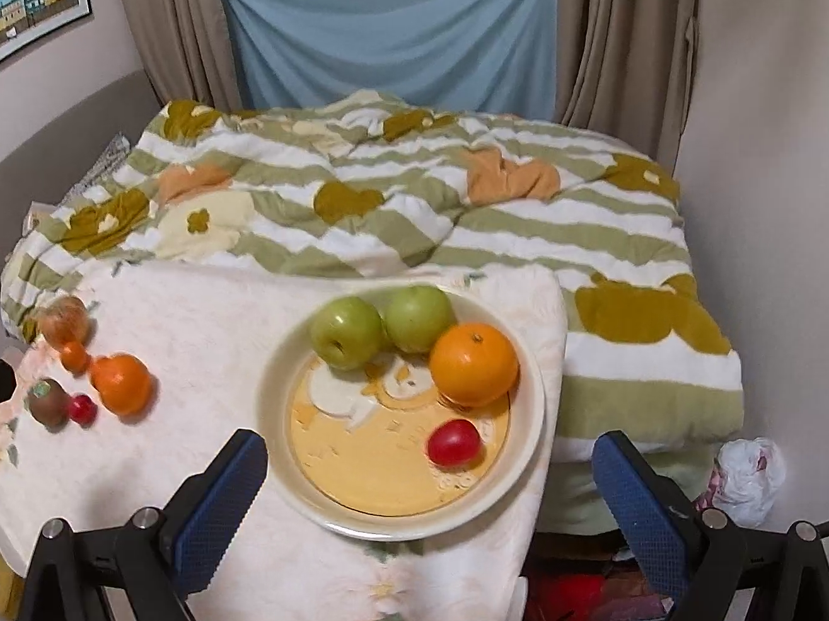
the red cherry tomato at (456, 442) depth from viewpoint ... 9.1 inches
depth to the cream plate ... 11.3 inches
the red cherry tomato at (456, 442) width across ... 1.4 inches
the big orange at (473, 363) measured width ... 2.2 inches
